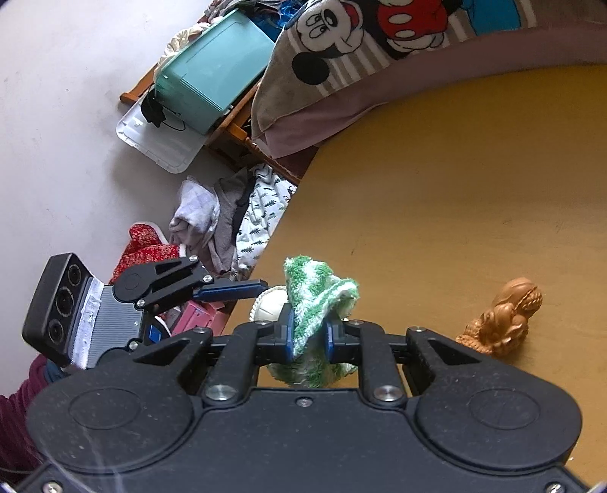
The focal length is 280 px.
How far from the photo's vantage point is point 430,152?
10.72 inches

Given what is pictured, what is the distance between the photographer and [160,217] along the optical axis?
44.29 inches

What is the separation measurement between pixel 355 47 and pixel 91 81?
1299 mm

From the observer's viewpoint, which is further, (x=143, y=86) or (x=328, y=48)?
(x=143, y=86)

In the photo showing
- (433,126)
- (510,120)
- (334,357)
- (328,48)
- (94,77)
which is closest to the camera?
(334,357)

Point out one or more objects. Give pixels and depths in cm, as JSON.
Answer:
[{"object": "teal box", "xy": [213, 72], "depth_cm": 82.8}, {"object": "bronze-coloured figurine", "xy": [501, 319], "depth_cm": 11.8}, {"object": "cloth", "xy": [315, 300], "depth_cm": 11.8}]

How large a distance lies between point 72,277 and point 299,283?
0.19 meters

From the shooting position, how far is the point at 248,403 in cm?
5.2

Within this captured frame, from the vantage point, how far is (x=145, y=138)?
0.98 m

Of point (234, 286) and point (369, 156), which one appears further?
point (369, 156)

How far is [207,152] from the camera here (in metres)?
1.19

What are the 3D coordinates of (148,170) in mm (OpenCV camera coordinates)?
(-704, -329, 1078)

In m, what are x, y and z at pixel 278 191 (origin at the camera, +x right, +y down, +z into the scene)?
(-0.107, -0.194, 1.025)

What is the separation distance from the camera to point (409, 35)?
25.3 cm

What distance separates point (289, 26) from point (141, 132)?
0.93 m

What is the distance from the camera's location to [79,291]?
0.576 ft

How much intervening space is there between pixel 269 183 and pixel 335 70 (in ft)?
2.46

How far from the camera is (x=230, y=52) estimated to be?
84.5cm
